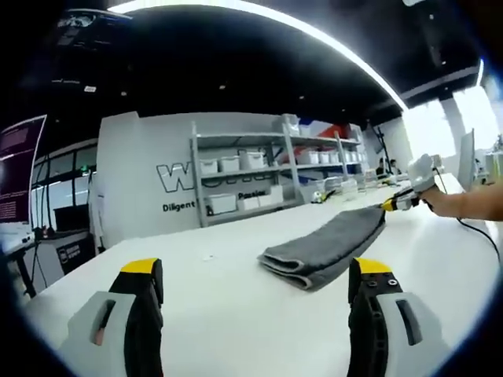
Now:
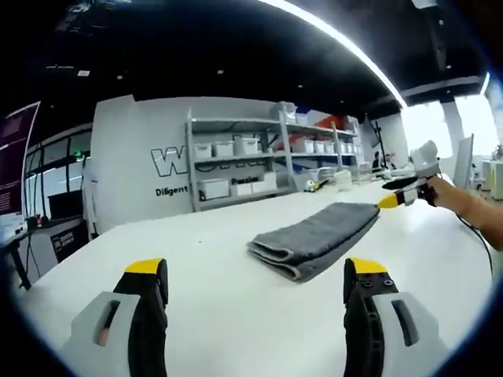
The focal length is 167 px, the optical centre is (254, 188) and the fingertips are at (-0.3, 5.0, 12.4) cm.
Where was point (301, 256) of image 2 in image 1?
[311, 266]
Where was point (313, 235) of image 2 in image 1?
[322, 245]
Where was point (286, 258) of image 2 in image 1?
[297, 269]
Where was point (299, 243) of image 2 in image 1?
[309, 254]
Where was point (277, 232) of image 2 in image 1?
[287, 245]
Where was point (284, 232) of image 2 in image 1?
[294, 244]
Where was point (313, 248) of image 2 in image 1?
[323, 258]
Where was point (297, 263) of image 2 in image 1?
[308, 272]
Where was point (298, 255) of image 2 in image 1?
[308, 266]
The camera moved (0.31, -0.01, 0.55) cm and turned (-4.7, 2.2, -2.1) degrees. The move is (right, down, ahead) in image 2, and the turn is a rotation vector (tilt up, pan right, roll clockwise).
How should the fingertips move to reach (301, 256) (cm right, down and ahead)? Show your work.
In image 1: (311, 266)
Lens distortion: too large to triangulate
Estimated depth ≈ 22.0 cm
Right of the camera ≈ 6.8 cm
Down from the camera ≈ 9.9 cm
From the fingertips = (right, down, depth) - fingertips = (6.8, 9.9, 22.0) - (-0.3, 5.0, 12.4) = (7.1, 4.9, 9.6) cm
Between the fingers? no
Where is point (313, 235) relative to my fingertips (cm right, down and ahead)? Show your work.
In image 1: (322, 245)
Lens distortion: small
With the camera's turn undone = (322, 245) rotated by (4.7, -2.2, 2.1) degrees = (311, 232)
Disparity in y = 232 - 235 = -3 px, too small to triangulate
Estimated depth ≈ 29.2 cm
Right of the camera ≈ 11.0 cm
Down from the camera ≈ 8.9 cm
From the fingertips = (right, down, depth) - fingertips = (11.0, 8.9, 29.2) - (-0.3, 5.0, 12.4) = (11.3, 3.9, 16.8) cm
Between the fingers? no
